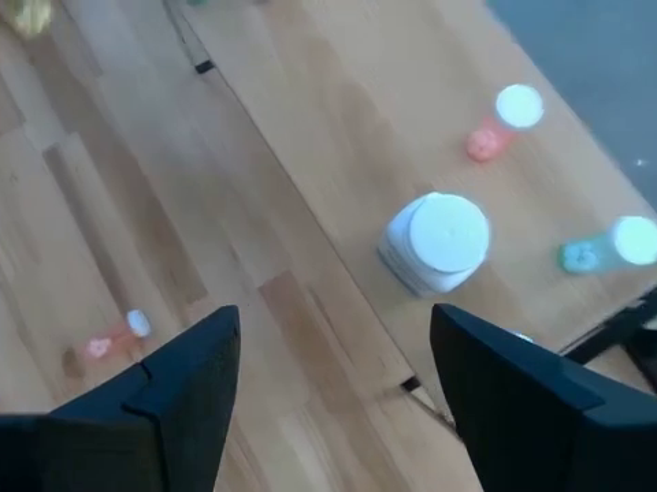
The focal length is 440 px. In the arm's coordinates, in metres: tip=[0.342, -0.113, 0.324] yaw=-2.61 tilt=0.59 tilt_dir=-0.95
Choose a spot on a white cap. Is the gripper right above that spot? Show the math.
White cap: at (448, 231)
Where the gripper would land: (331, 342)
Offset right in the image ≈ 0.055 m
Offset up in the image ≈ 0.049 m
Image right, in the arm's axes = (cos(yaw), sin(yaw)) = (cos(-2.61), sin(-2.61)) = (-0.862, -0.507)
Image up, in the arm's axes = (-sin(yaw), cos(yaw)) = (0.507, -0.862)
Move = offset right × image right + offset up × image up = 0.055 × (-0.862, -0.507) + 0.049 × (0.507, -0.862) = (-0.023, -0.070) m
New position = tip + move = (0.342, -0.113) + (-0.023, -0.070) = (0.319, -0.183) m
Length of the move = √((-0.023)² + (-0.070)²) = 0.074 m
Lined up (within 0.02 m)? 0.074 ≥ 0.02, so no
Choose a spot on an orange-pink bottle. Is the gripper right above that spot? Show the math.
Orange-pink bottle: at (518, 101)
Where the gripper would land: (331, 342)
Offset right in the image ≈ 0.106 m
Offset up in the image ≈ 0.131 m
Image right, in the arm's axes = (cos(yaw), sin(yaw)) = (cos(-2.61), sin(-2.61)) = (-0.862, -0.507)
Image up, in the arm's axes = (-sin(yaw), cos(yaw)) = (0.507, -0.862)
Move = offset right × image right + offset up × image up = 0.106 × (-0.862, -0.507) + 0.131 × (0.507, -0.862) = (-0.025, -0.167) m
New position = tip + move = (0.342, -0.113) + (-0.025, -0.167) = (0.317, -0.280) m
Length of the move = √((-0.025)² + (-0.167)²) = 0.169 m
Lined up (within 0.02 m)? 0.169 ≥ 0.02, so no
